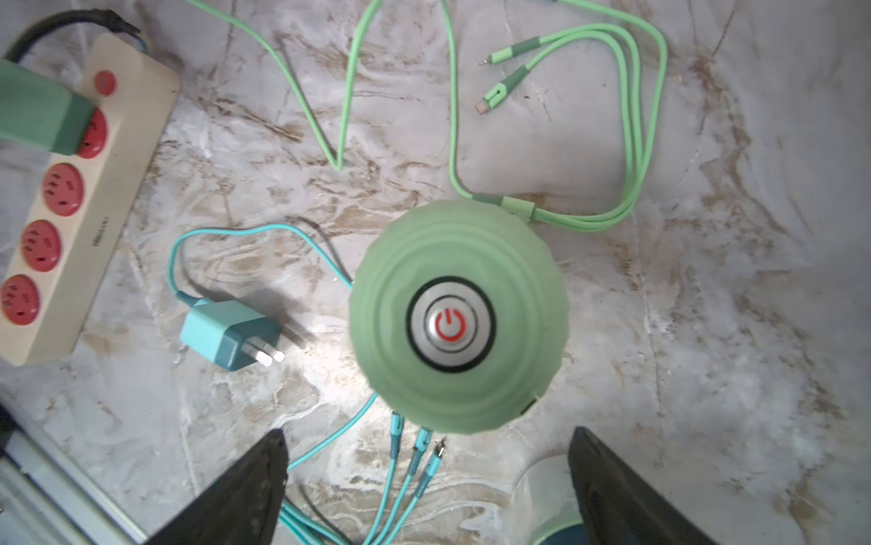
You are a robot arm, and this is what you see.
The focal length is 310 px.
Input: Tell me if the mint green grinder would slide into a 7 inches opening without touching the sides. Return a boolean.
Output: True
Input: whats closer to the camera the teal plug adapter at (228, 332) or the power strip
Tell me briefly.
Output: Going with the teal plug adapter.
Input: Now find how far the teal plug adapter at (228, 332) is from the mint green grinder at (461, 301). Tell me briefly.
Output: It's about 6.7 inches.
